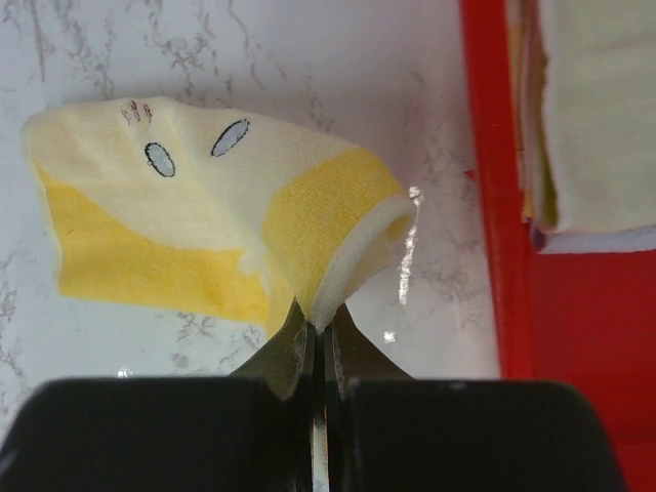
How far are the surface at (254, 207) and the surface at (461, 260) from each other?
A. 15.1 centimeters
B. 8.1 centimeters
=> A.
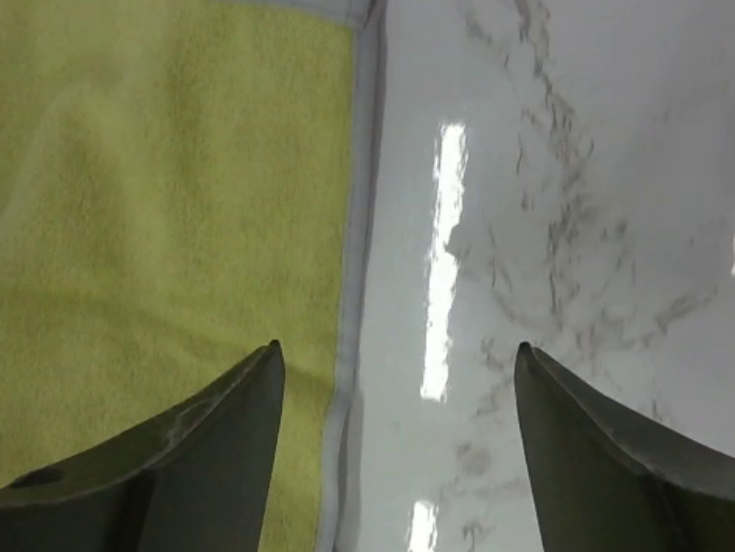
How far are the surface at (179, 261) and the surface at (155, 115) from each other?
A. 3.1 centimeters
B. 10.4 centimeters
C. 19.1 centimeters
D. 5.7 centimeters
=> D.
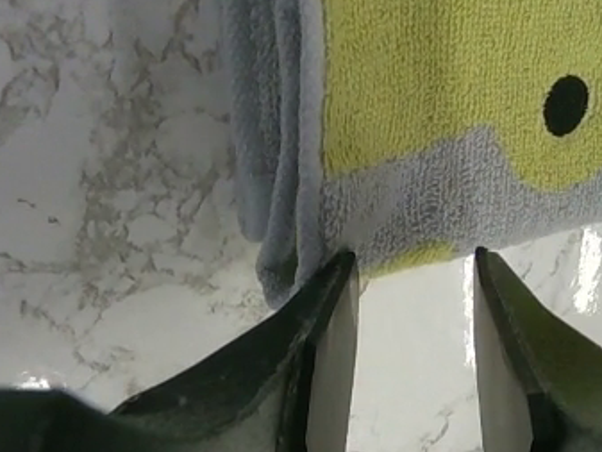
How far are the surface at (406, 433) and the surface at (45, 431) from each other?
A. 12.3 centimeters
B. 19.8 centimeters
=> B.
